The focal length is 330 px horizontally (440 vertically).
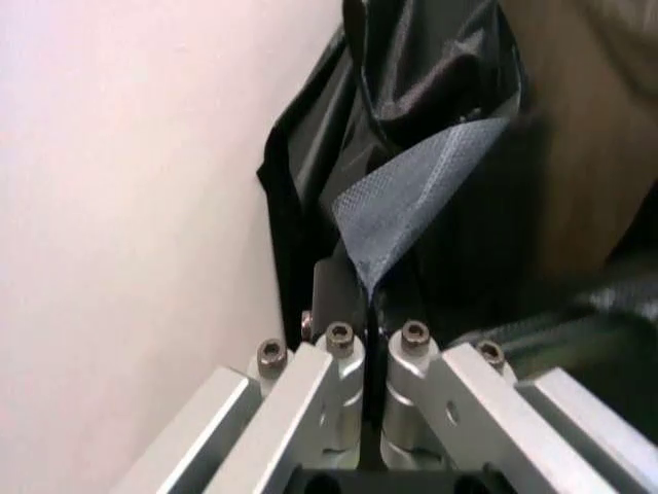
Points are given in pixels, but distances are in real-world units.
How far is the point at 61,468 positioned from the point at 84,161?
161 millimetres

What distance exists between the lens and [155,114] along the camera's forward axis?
0.705ft

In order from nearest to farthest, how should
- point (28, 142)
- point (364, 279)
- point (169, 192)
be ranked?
point (364, 279) → point (28, 142) → point (169, 192)

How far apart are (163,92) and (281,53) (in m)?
0.088

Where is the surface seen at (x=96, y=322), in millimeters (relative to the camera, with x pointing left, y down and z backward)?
(156, 35, -221)

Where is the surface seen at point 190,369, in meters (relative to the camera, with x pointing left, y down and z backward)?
(0.112, 0.070, -0.268)

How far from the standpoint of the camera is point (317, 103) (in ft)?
0.822

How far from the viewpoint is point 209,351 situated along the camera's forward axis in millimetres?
274

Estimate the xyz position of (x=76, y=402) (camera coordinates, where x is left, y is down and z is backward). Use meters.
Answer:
(0.173, 0.076, -0.226)

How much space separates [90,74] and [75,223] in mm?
68

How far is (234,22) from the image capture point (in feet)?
0.753

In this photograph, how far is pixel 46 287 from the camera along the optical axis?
20.2 centimetres

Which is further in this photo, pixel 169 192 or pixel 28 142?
pixel 169 192

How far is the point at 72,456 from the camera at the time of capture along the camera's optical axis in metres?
0.232

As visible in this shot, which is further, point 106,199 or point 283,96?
point 283,96

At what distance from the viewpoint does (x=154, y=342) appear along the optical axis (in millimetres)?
247

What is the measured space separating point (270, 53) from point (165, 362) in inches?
7.61

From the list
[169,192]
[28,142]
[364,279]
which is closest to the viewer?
[364,279]

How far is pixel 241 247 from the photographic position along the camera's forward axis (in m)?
0.270

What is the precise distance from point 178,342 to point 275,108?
15.5cm

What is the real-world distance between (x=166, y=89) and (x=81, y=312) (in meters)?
0.122

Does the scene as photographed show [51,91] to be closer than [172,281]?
Yes

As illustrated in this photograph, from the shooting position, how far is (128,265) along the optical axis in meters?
0.225
